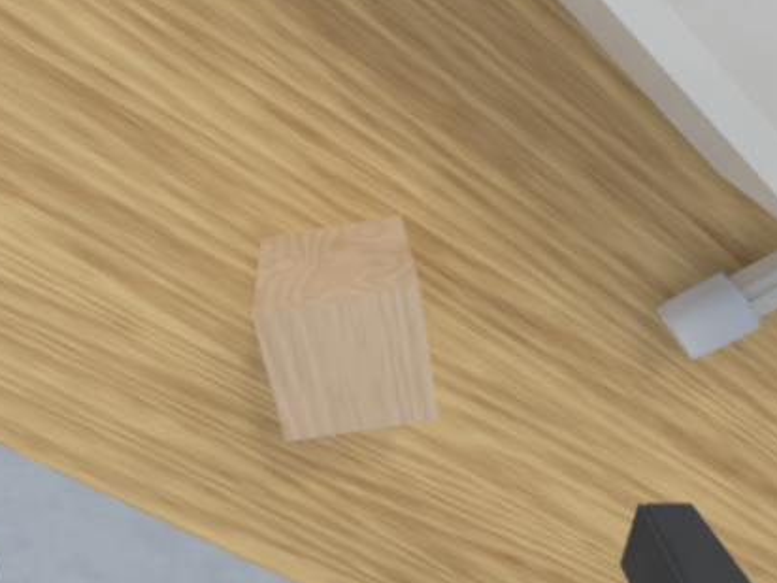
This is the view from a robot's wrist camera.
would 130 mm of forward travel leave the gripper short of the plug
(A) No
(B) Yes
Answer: A
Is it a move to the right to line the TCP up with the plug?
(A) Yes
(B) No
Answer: A
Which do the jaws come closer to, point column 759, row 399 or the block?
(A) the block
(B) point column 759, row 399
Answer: A
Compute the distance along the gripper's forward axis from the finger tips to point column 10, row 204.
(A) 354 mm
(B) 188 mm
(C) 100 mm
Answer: C
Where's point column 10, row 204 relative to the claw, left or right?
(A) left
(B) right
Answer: A
